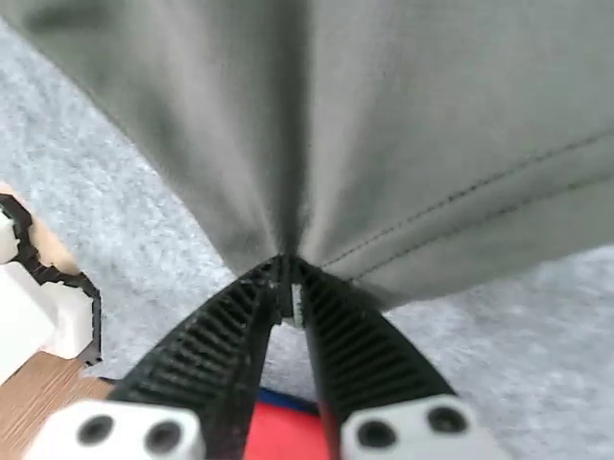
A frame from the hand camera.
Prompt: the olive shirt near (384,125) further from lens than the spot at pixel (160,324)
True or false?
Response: false

